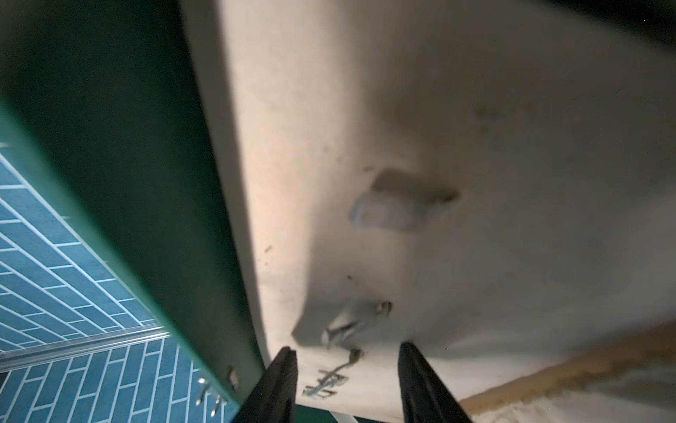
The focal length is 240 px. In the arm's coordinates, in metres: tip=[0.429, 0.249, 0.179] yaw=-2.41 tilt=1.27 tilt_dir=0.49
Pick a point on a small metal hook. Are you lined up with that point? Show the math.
Small metal hook: pixel (347, 324)
Where the gripper would land if lowered straight down: (342, 354)
Offset right in the picture ≈ 0.005 m
Offset up in the picture ≈ 0.016 m
Picture right, in the arm's axes = (cos(yaw), sin(yaw)) = (cos(-2.41), sin(-2.41)) = (-0.744, -0.668)
Picture up, in the arm's axes = (-sin(yaw), cos(yaw)) = (0.668, -0.744)
Move = offset right · picture right + offset up · picture up = 0.005 · (-0.744, -0.668) + 0.016 · (0.668, -0.744) = (0.007, -0.015) m
Target = tip + move = (0.429, 0.249) + (0.007, -0.015) = (0.436, 0.234) m
Length of the move = √(0.007² + (-0.015)²) = 0.017 m
Lined up (within 0.02 m)? 0.017 < 0.02, so yes
